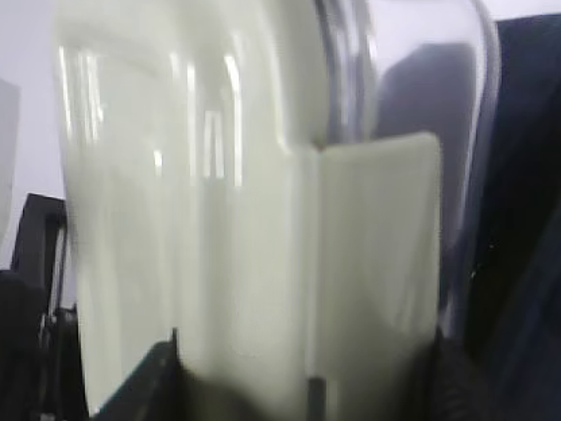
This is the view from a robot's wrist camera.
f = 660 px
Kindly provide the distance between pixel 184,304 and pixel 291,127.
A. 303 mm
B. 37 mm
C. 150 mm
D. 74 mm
B
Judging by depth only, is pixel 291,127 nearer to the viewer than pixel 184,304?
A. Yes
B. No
A
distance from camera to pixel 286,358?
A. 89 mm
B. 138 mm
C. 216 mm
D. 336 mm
A
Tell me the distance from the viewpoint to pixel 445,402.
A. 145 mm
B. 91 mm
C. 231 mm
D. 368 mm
B
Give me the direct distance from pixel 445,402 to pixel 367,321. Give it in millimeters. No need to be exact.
16 mm
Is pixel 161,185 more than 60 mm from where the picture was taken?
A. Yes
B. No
A
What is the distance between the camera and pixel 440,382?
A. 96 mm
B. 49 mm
A
